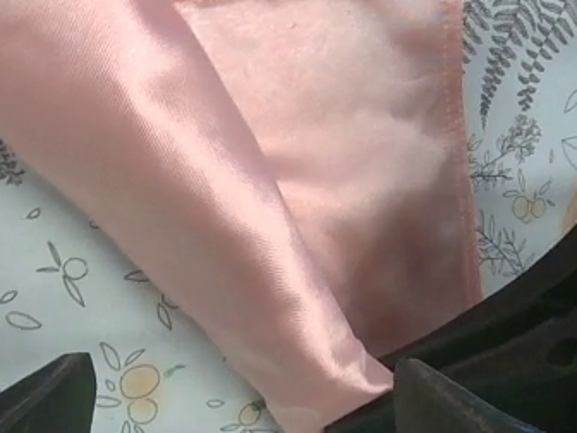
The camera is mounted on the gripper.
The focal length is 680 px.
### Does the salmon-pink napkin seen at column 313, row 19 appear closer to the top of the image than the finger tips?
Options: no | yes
yes

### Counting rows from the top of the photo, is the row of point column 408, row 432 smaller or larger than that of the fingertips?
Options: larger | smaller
larger

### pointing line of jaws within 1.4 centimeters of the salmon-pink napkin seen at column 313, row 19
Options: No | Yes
No

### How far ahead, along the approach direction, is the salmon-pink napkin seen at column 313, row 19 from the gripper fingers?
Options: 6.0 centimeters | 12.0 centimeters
12.0 centimeters

